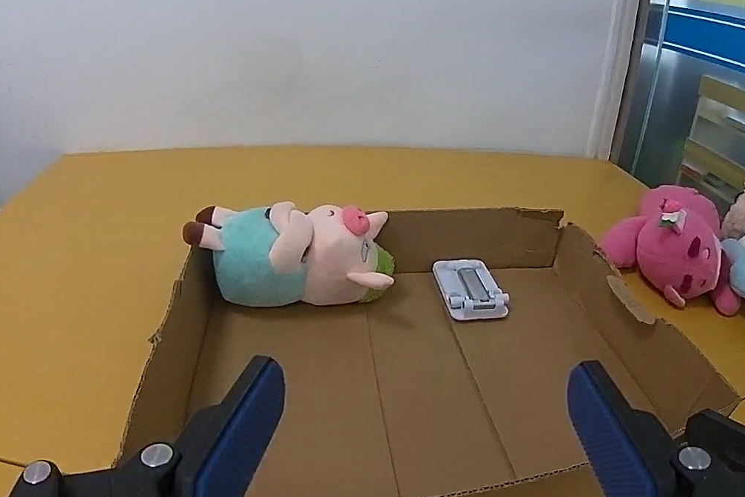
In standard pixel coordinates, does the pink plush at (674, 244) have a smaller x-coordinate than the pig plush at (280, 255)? no
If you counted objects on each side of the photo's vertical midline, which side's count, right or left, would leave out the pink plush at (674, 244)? left
